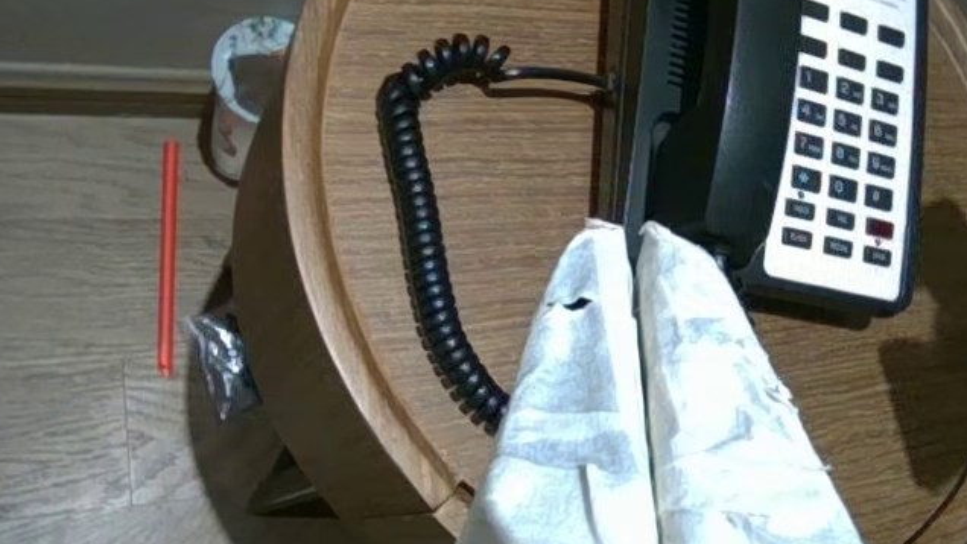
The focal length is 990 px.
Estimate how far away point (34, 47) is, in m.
0.831
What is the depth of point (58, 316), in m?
0.884
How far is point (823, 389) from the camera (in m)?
0.461
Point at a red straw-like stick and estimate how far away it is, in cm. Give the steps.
Position in the image: (174, 154)
Edges: (164, 376), (172, 140)
Apparent span = √((172 − 164)² + (376 − 140)²) = 236 px
Physical span ≈ 23.1 cm
Depth = focal length × physical span ÷ apparent span = 990 × 23.1 ÷ 236 = 96.9 cm
